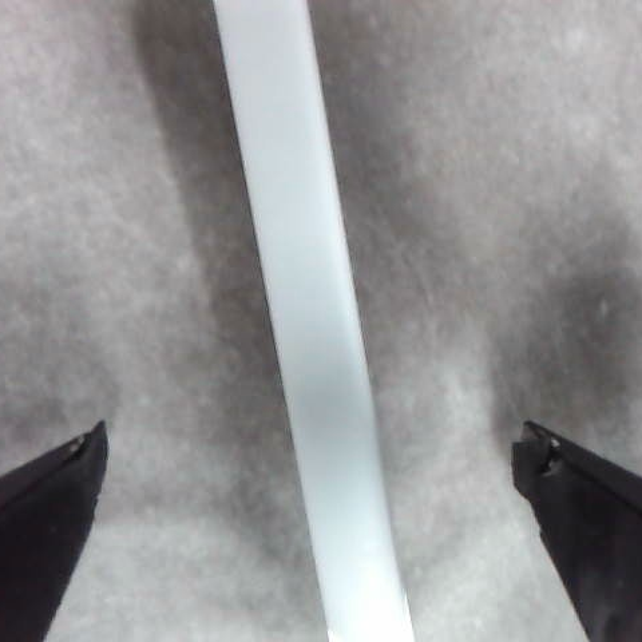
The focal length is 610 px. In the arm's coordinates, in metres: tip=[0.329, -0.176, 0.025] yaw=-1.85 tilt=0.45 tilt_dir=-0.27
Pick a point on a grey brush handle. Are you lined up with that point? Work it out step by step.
Grey brush handle: at (312, 349)
Spot straight below the gripper: (314, 444)
Gap right in the picture ≈ -0.001 m
Gap up in the picture ≈ 0.021 m
Picture right, in the arm's axes = (cos(yaw), sin(yaw)) = (cos(-1.85), sin(-1.85)) = (-0.276, -0.961)
Picture up, in the arm's axes = (-sin(yaw), cos(yaw)) = (0.961, -0.276)
Move = gap right · picture right + gap up · picture up = -0.001 · (-0.276, -0.961) + 0.021 · (0.961, -0.276) = (0.020, -0.005) m
Target = tip + move = (0.329, -0.176) + (0.020, -0.005) = (0.349, -0.181) m
Distance to move = √(0.020² + (-0.005)²) = 0.021 m
Lined up (within 0.02 m)? 0.021 ≥ 0.02, so no
